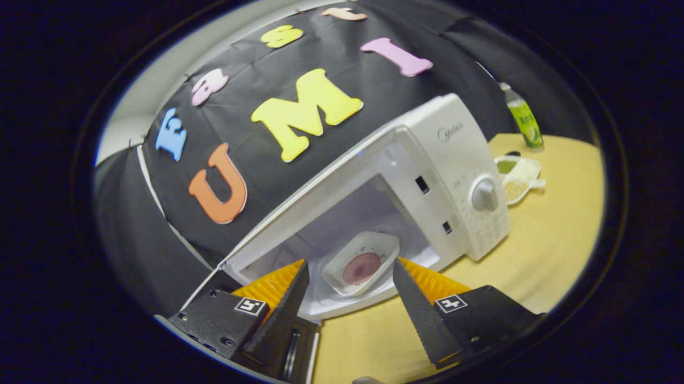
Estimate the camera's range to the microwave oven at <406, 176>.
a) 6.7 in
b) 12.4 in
a) 6.7 in
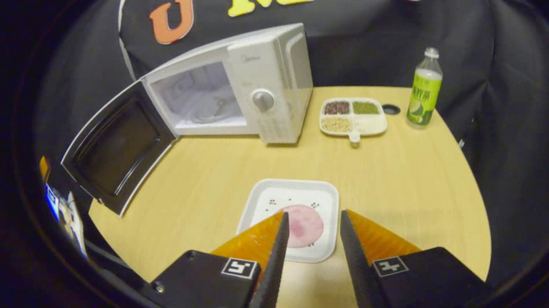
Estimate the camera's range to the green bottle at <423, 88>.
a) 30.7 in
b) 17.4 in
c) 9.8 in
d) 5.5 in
c) 9.8 in
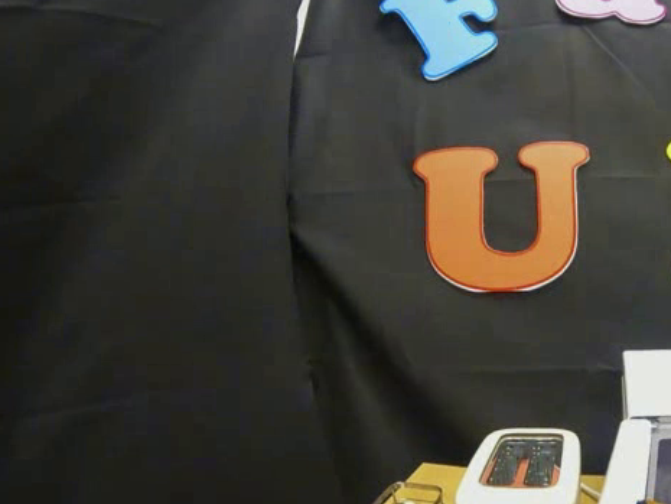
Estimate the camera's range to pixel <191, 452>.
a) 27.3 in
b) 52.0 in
a) 27.3 in
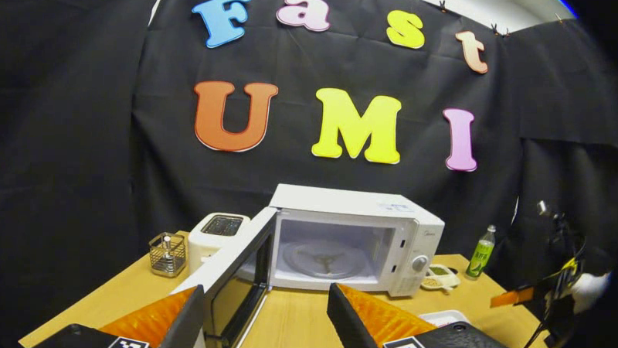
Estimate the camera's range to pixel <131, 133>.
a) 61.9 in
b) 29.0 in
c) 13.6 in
b) 29.0 in
